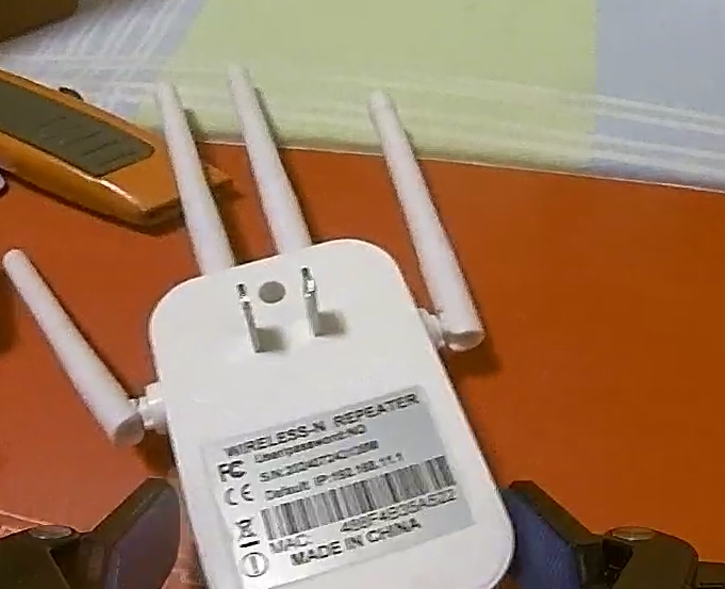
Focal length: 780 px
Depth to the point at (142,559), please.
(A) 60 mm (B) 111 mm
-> (B)
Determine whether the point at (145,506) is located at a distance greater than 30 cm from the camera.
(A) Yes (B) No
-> (B)
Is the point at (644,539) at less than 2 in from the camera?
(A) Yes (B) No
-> (B)
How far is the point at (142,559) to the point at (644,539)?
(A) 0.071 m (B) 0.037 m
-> (A)
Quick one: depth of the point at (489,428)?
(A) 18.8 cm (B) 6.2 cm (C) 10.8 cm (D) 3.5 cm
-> (A)
